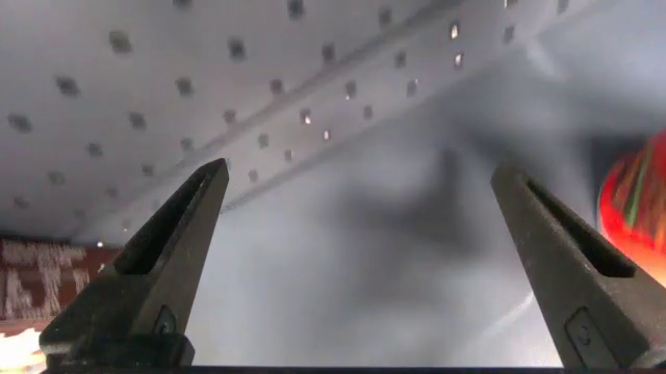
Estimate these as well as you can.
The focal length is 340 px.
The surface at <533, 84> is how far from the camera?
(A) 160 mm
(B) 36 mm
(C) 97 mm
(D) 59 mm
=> A
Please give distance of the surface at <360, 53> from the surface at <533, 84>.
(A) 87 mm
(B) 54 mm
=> A
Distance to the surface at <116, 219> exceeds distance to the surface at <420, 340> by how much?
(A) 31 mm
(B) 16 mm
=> A
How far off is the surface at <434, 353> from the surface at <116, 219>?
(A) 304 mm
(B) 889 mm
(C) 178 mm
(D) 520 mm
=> C
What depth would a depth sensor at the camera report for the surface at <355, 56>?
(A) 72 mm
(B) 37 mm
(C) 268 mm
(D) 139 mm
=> D
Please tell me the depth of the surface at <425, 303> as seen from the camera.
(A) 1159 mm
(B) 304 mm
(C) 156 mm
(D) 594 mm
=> C
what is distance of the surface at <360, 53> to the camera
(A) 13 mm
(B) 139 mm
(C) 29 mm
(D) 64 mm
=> B
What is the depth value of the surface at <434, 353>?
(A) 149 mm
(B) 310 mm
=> A
